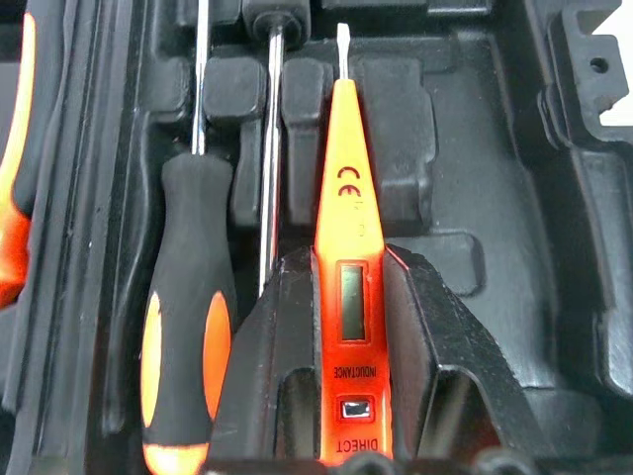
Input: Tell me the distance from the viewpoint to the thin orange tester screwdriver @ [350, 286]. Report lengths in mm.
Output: Around 90 millimetres.
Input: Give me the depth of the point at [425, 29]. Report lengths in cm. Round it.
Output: Maybe 13 centimetres.
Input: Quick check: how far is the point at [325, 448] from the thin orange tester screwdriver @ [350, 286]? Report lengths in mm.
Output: approx 35 millimetres
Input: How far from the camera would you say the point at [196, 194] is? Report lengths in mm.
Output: 103 millimetres or so.
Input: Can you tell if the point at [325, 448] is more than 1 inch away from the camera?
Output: Yes
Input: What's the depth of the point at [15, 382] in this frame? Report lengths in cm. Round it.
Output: 9 centimetres from the camera.
